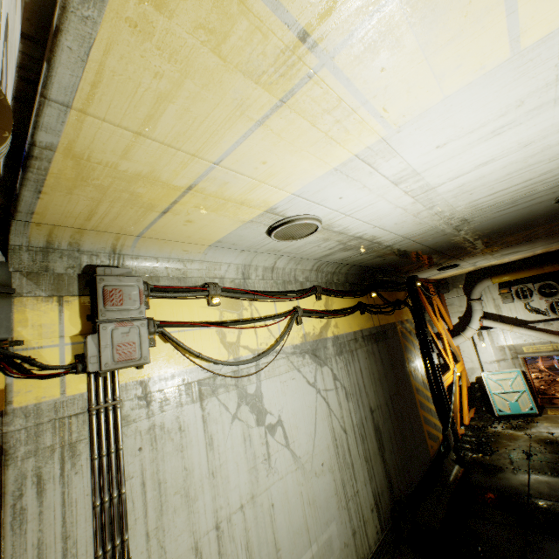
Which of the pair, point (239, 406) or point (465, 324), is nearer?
point (239, 406)

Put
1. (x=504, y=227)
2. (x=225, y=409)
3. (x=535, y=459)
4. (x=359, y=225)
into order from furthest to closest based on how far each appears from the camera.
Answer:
(x=535, y=459) → (x=504, y=227) → (x=359, y=225) → (x=225, y=409)

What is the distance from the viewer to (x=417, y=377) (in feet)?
32.9

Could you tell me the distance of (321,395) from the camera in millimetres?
5984

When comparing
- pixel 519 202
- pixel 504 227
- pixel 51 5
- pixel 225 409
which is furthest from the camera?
pixel 504 227

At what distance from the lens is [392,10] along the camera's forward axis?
4.91 feet

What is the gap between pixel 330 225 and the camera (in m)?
4.49

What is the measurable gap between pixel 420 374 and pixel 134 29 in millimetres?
11688

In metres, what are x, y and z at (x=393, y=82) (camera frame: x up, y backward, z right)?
(1.38, -1.96, 0.80)

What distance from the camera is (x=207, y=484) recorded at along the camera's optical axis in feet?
12.4

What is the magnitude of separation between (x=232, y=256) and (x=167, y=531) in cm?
379

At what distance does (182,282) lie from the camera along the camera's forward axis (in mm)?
4332

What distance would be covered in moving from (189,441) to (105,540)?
1.18m

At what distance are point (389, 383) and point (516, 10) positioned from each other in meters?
8.43

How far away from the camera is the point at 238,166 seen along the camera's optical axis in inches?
101

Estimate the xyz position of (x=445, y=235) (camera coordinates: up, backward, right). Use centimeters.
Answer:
(102, -645, 384)

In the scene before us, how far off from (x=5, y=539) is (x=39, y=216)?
9.56 ft

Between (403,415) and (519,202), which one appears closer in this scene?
(519,202)

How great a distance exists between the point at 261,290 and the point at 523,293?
1430 centimetres

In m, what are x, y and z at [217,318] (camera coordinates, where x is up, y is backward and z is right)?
(-0.64, -4.61, -1.03)

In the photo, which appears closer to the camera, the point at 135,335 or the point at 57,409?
the point at 57,409

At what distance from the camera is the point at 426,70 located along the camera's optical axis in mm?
1909

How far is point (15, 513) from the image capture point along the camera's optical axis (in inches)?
99.2
